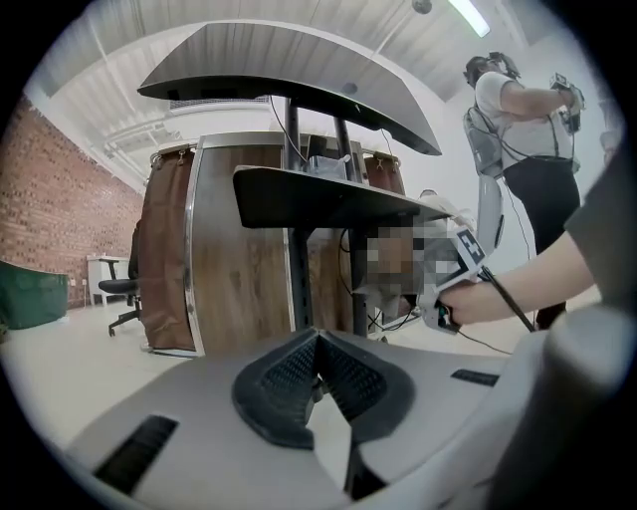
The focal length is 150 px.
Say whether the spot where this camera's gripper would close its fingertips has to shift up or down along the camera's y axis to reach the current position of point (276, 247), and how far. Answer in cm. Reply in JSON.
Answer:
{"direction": "up", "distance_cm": 7.0}

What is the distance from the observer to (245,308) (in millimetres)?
489

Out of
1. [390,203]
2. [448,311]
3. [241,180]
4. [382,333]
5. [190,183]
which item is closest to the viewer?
[241,180]

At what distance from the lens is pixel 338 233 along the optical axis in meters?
0.611

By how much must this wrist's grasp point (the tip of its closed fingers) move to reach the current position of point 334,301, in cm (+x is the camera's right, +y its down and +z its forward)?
(6.4, 14.5, 47.2)

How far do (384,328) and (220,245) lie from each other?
813 millimetres

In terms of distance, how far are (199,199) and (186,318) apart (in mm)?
470

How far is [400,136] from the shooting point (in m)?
0.524

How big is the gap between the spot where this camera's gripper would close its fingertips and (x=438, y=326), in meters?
0.204

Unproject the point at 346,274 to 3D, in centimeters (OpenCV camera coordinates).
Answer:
(12.3, 9.2, 60.5)

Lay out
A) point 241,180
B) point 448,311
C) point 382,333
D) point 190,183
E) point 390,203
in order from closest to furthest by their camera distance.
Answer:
point 241,180 < point 448,311 < point 390,203 < point 190,183 < point 382,333

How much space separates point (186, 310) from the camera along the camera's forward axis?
1.501 ft

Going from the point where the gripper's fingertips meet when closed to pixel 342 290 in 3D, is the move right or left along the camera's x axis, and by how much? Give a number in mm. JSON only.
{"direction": "right", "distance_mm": 98}

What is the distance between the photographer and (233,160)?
1.702 ft

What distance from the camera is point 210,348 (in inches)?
17.13

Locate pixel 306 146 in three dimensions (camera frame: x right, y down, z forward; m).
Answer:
(-0.049, -0.474, 0.592)

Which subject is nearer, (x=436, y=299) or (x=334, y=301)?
(x=436, y=299)

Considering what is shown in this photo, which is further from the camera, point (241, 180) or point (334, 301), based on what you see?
point (334, 301)

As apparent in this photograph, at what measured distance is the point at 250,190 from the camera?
0.520 ft

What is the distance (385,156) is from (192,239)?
3.332 feet

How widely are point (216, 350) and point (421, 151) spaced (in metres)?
1.299

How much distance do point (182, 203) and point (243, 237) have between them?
32.6 centimetres

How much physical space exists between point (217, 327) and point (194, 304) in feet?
0.386

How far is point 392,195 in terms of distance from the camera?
0.668 feet

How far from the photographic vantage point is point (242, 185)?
0.144 meters

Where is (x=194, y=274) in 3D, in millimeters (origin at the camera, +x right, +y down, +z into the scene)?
(-439, 80, 448)

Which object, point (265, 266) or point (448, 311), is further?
point (265, 266)
